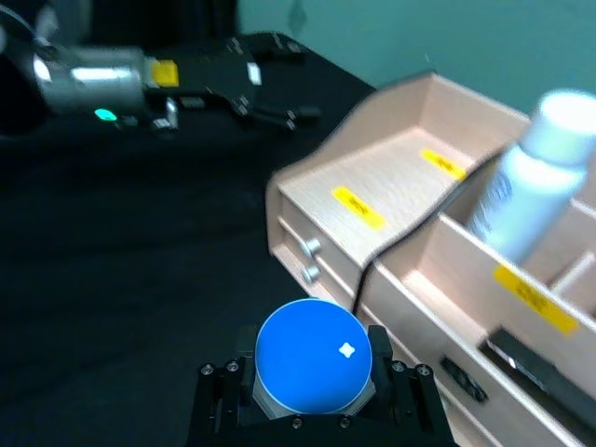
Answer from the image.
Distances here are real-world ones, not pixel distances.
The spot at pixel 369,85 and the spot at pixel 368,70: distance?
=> 27 mm.
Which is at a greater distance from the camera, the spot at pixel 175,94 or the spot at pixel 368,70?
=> The spot at pixel 368,70.
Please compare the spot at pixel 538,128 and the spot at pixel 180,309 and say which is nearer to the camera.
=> The spot at pixel 538,128.
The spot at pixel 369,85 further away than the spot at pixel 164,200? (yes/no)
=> Yes.
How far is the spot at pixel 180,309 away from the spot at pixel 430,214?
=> 215 mm.
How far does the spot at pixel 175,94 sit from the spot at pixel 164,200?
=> 138 mm.
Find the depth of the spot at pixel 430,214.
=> 249 mm.
